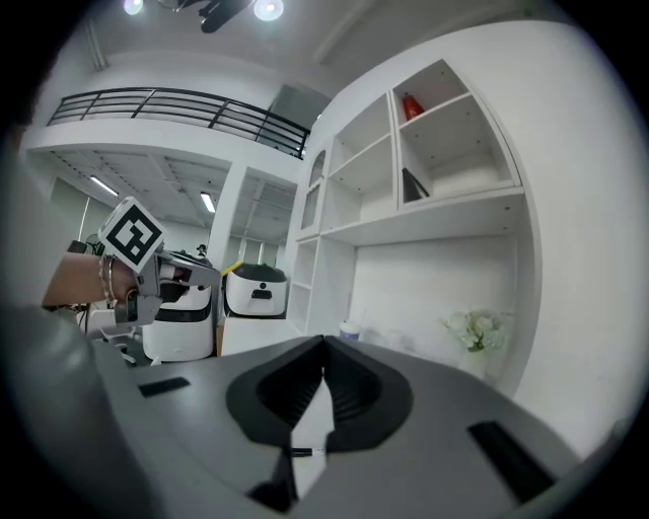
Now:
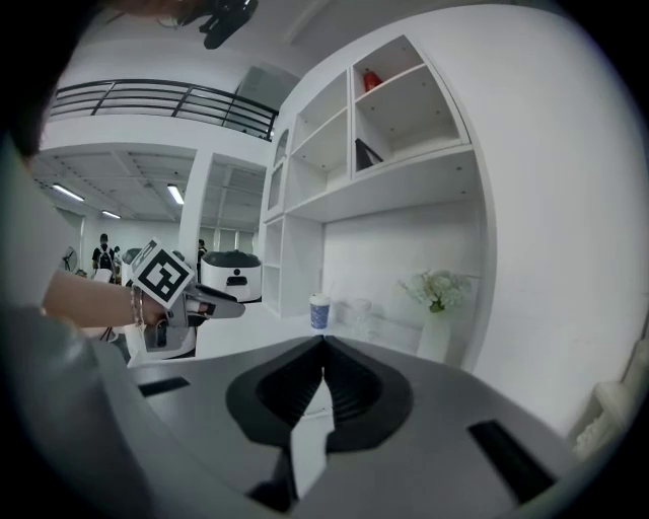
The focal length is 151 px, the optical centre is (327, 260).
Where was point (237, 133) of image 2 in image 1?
[270, 149]
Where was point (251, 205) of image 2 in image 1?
[280, 219]
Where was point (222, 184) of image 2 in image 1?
[253, 198]
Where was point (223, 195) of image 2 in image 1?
[253, 207]
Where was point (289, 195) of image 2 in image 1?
[325, 216]
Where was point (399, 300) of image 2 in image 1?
[432, 333]
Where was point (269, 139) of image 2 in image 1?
[300, 157]
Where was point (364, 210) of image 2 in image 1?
[402, 238]
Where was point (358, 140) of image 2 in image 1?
[405, 169]
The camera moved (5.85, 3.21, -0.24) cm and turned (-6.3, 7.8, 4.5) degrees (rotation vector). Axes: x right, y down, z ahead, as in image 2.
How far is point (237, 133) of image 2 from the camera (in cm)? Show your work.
In image 1: (270, 149)
Lens distortion: too large to triangulate
Depth ≈ 163.7 cm
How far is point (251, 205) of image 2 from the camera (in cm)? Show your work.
In image 1: (280, 219)
Lens distortion: too large to triangulate
Depth ≈ 395.4 cm
